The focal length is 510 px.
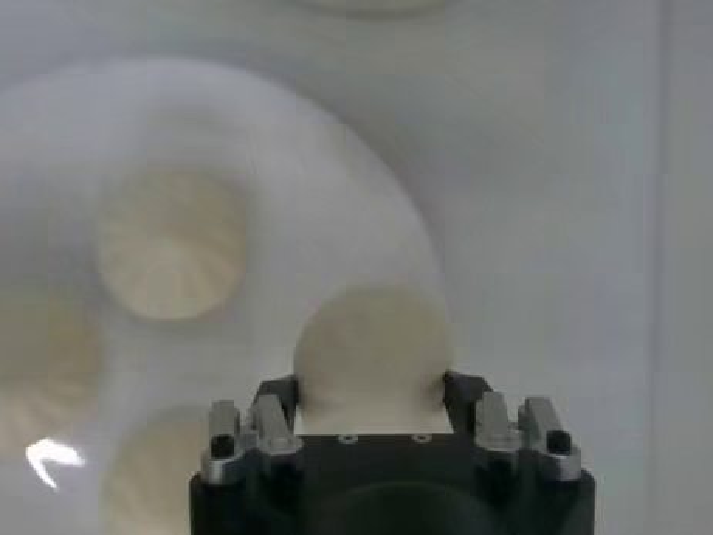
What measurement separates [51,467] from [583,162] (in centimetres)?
40.0

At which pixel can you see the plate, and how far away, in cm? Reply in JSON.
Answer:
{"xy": [282, 162], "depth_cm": 29.7}

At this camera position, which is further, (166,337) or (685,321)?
(685,321)

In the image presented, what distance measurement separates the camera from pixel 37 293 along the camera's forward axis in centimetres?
26.0

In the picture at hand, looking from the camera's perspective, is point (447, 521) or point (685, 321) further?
point (685, 321)

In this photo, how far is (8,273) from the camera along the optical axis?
25.5 cm

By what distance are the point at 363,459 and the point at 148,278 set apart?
7.00 inches

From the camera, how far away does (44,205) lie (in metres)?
0.26

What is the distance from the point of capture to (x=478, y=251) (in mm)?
356

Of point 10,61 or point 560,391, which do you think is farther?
point 560,391

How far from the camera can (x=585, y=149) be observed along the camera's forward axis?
1.279 ft

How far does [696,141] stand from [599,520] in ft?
1.02

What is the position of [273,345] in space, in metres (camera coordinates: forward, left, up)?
(0.301, 0.049, -0.046)

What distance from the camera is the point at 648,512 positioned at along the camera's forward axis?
40.2 cm

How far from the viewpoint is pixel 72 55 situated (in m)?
0.27

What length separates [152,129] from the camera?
272 mm

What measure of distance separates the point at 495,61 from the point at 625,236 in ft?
0.56

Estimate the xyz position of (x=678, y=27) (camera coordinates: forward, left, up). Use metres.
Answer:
(0.420, -0.264, 0.197)
